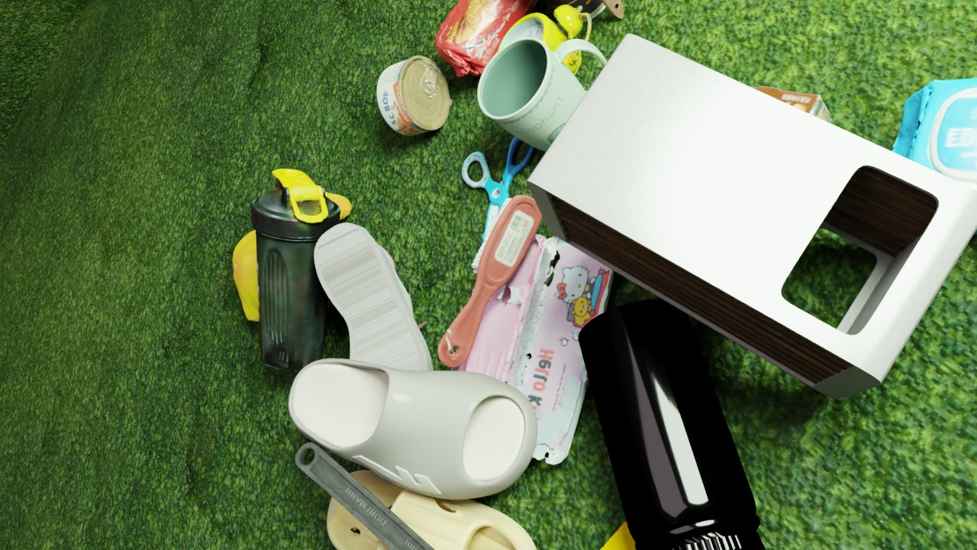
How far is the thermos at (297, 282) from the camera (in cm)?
79.2
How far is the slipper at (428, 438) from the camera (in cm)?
61.8
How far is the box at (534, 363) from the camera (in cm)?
64.1
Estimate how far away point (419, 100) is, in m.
0.803
